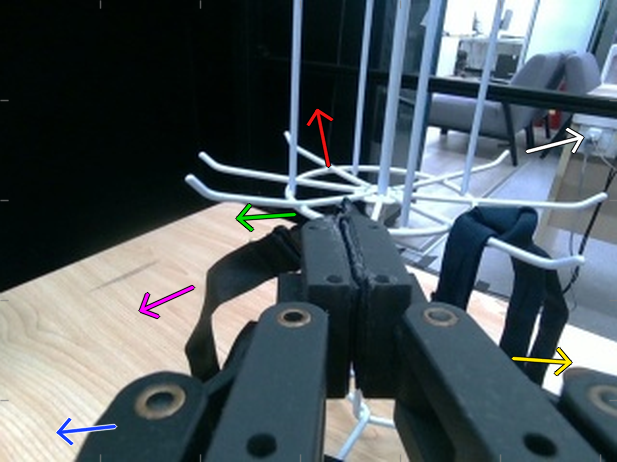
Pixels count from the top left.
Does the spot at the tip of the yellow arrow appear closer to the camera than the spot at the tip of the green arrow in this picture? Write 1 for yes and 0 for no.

1

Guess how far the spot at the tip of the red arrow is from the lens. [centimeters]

138.5 cm

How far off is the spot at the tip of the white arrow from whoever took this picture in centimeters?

122.4 cm

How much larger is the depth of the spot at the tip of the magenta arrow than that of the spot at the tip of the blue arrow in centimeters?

12.9 cm

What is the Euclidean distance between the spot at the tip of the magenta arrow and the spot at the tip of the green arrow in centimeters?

24.1 cm

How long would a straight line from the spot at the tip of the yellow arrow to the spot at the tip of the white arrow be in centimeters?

107.1 cm

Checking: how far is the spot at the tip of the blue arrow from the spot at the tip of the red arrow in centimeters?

122.2 cm

